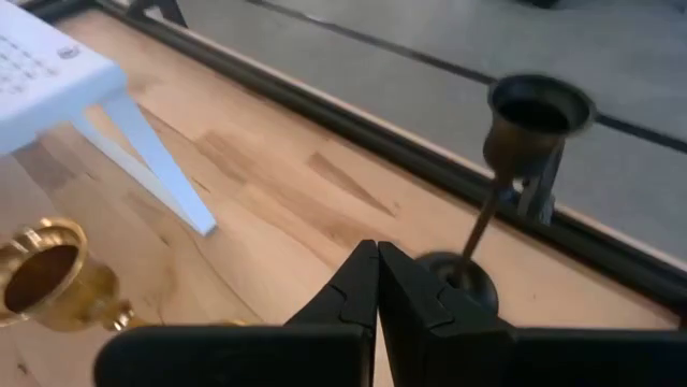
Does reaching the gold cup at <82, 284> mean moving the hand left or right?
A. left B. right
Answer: A
